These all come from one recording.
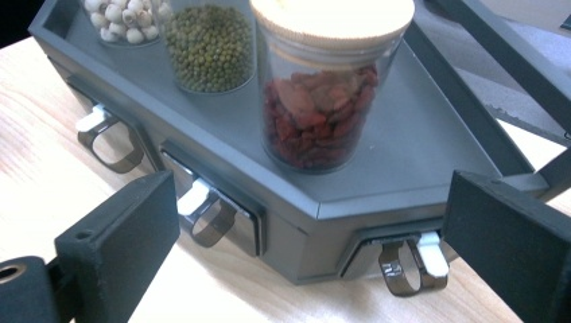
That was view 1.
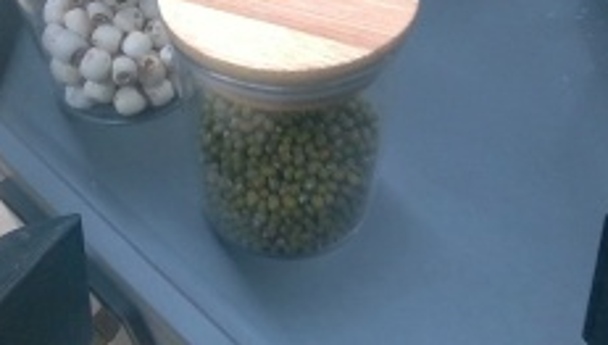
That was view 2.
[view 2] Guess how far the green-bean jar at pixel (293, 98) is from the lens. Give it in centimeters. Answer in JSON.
{"value_cm": 14.4}
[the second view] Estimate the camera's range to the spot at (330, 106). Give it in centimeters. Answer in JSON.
{"value_cm": 14.9}
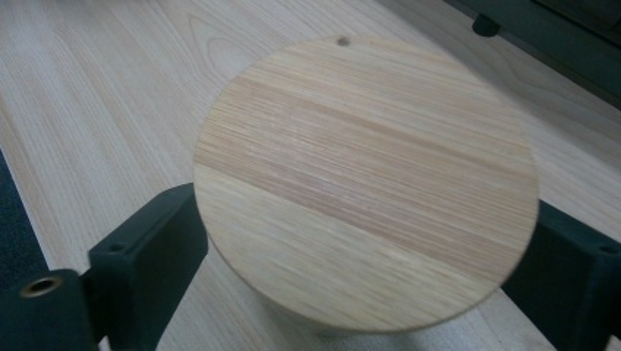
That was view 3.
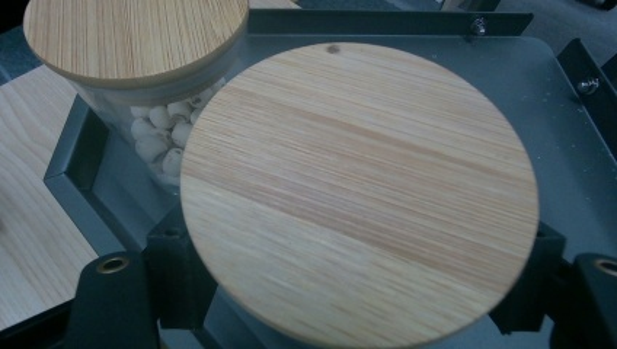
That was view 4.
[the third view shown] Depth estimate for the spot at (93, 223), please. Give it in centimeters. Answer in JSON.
{"value_cm": 14.8}
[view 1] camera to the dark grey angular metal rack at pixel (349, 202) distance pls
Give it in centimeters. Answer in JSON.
{"value_cm": 14.5}
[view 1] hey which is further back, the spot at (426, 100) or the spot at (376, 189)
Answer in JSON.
{"value": "spot at (426, 100)"}
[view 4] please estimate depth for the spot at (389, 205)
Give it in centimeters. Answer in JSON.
{"value_cm": 6.6}
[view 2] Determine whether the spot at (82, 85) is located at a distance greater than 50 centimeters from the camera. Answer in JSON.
{"value": false}
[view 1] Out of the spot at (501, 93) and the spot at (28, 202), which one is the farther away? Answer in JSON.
{"value": "spot at (501, 93)"}
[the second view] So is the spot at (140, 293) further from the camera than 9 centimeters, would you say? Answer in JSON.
{"value": true}
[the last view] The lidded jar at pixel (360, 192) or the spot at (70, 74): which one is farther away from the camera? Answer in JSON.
{"value": "spot at (70, 74)"}
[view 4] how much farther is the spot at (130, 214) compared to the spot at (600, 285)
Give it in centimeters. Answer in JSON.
{"value_cm": 9.9}
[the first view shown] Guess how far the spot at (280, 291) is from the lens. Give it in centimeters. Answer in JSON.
{"value_cm": 23.0}
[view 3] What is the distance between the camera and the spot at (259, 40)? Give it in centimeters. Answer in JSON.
{"value_cm": 20.2}
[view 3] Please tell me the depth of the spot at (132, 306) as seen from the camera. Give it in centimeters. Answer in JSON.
{"value_cm": 6.0}
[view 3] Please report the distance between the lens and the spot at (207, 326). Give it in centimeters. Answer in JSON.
{"value_cm": 12.5}
